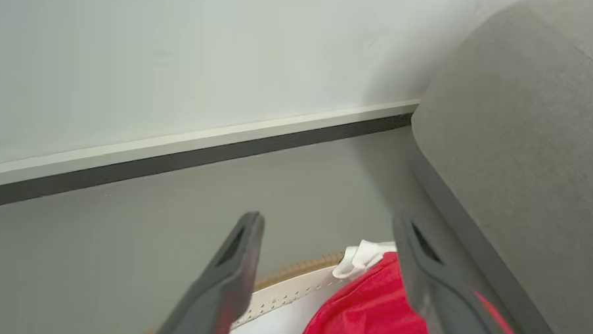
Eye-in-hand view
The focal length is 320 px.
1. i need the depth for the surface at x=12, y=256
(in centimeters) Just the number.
40.9
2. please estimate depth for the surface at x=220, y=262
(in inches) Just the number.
3.4
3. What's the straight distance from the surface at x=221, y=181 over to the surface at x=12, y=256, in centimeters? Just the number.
28.2
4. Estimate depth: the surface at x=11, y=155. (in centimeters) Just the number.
41.6
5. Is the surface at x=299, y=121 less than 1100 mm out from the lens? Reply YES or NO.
YES.
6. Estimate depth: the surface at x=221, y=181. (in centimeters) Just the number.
53.5
